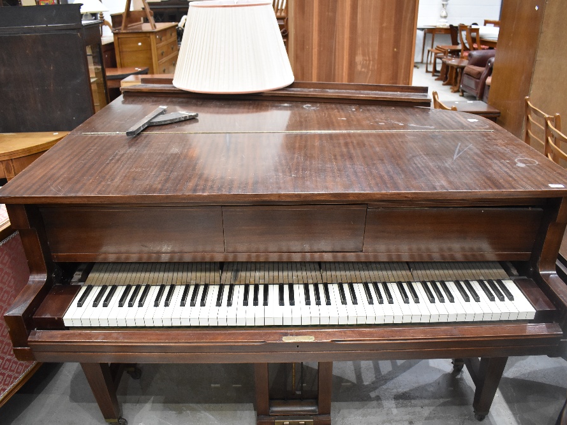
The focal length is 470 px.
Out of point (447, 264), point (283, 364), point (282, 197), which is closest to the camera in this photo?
point (282, 197)

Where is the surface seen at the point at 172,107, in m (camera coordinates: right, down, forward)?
(-0.55, -0.53, 2.32)

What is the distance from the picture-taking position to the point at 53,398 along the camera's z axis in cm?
224

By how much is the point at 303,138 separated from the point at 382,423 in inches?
52.0

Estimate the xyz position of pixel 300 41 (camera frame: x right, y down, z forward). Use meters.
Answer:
(0.11, -1.11, 3.03)

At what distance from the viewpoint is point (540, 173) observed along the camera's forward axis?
5.15ft

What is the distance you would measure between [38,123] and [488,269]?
9.97 feet

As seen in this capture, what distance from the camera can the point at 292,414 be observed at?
78.4 inches

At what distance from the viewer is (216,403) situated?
2208 millimetres

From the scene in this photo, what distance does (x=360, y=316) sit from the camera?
1.54 metres

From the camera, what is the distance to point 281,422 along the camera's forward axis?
2.00 meters

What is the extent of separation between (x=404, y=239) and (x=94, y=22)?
9.82 ft

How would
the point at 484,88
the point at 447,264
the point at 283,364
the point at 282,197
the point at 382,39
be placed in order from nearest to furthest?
the point at 282,197 < the point at 447,264 < the point at 283,364 < the point at 382,39 < the point at 484,88

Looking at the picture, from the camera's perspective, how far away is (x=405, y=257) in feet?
5.26

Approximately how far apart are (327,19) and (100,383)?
7.88 feet

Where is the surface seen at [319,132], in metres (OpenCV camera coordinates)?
(0.15, -0.34, 1.97)

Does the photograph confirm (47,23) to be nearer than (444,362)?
No

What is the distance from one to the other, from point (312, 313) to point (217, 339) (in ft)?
1.07

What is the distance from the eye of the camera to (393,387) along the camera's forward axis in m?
2.29

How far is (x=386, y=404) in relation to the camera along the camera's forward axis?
7.20 ft

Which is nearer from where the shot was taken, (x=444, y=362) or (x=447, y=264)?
(x=447, y=264)

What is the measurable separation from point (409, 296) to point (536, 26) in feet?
10.4

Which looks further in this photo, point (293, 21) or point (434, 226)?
point (293, 21)
